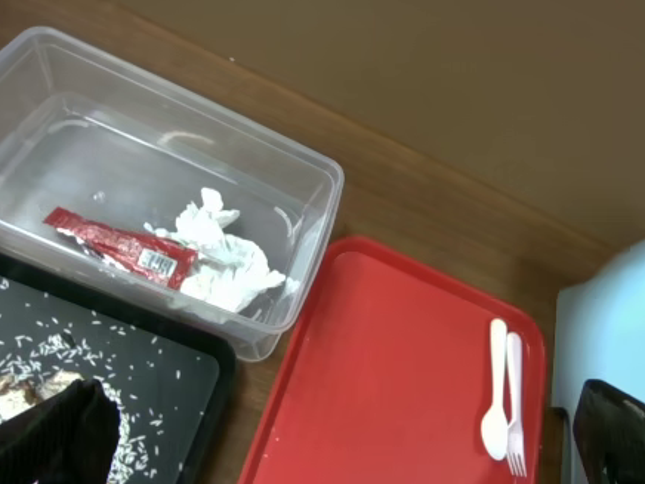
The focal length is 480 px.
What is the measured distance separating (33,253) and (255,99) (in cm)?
31.0

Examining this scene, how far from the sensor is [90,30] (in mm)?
572

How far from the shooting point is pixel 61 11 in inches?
22.41

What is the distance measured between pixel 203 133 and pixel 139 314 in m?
0.190

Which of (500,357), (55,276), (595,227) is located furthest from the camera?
(595,227)

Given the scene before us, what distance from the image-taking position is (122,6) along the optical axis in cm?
59.8

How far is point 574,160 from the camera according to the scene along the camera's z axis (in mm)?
595

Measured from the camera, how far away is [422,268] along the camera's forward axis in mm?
562

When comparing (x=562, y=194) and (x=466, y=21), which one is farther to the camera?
(x=562, y=194)

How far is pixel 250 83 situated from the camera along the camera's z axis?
24.11 inches

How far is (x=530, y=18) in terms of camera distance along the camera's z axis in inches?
18.25

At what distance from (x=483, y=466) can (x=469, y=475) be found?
0.019 m

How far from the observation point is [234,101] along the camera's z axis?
0.594m

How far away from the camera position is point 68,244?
17.89 inches

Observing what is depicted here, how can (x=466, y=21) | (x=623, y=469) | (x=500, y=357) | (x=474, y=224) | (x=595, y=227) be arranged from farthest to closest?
(x=595, y=227) → (x=474, y=224) → (x=500, y=357) → (x=466, y=21) → (x=623, y=469)

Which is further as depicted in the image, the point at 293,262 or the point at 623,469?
the point at 293,262

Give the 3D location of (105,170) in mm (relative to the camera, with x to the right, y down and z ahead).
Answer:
(-224, -74, 506)

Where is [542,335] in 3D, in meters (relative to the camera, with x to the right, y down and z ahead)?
(0.269, 0.114, 0.574)

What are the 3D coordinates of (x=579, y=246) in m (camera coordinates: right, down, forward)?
(0.374, 0.006, 0.679)

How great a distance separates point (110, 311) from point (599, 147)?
0.576 m

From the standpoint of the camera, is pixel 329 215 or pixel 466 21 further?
pixel 466 21

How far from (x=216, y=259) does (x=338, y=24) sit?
293 mm

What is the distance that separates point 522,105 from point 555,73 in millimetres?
54
